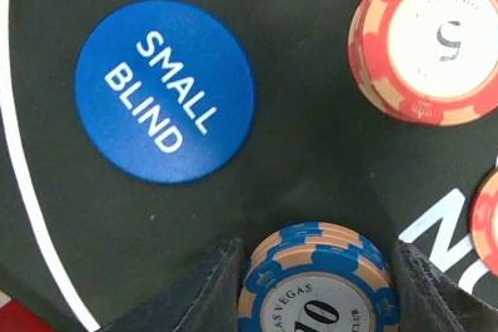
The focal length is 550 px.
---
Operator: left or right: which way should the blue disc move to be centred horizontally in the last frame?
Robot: right
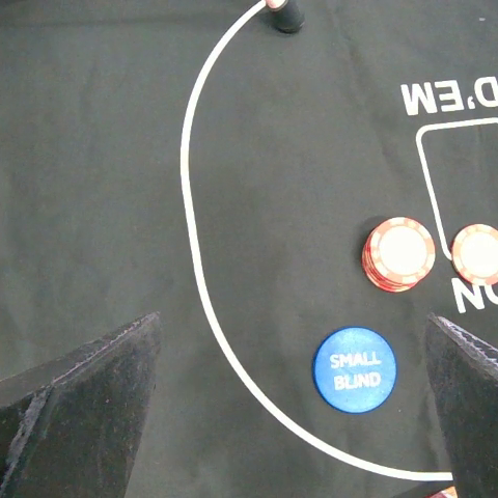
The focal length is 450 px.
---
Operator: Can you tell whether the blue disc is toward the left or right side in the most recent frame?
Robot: right
